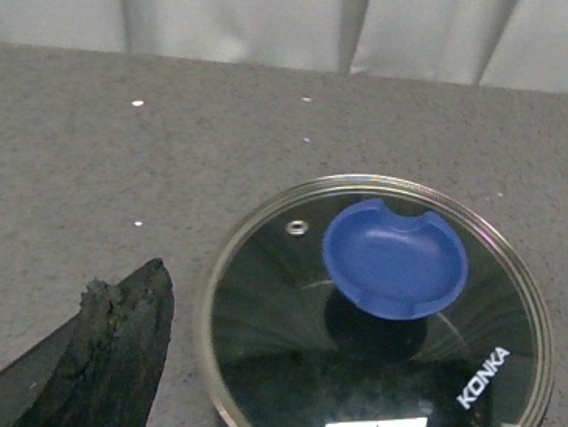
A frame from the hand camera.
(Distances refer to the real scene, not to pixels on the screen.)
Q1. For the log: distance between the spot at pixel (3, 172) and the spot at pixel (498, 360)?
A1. Roughly 35.4 centimeters.

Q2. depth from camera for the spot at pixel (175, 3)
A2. Roughly 53.1 centimeters.

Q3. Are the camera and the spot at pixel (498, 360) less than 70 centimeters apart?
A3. Yes.

